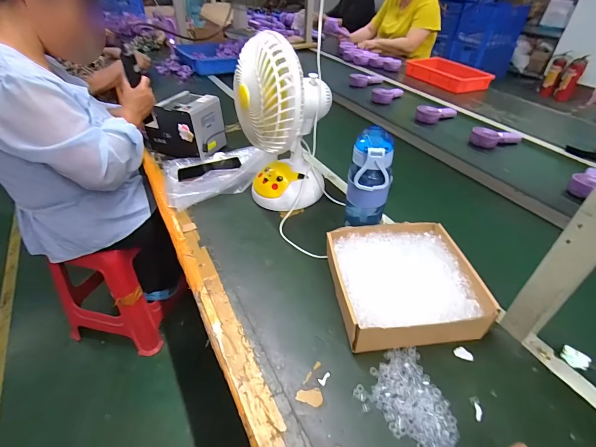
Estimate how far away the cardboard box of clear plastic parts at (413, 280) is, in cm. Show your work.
Edges: (338, 306), (500, 306)
Real size ≈ 26.9 cm
Apparent size = 500 - 338 = 162 px
Focal length ≈ 330 px
Distance = focal length * real size / apparent size = 330 * 26.9 / 162 = 54.8 cm
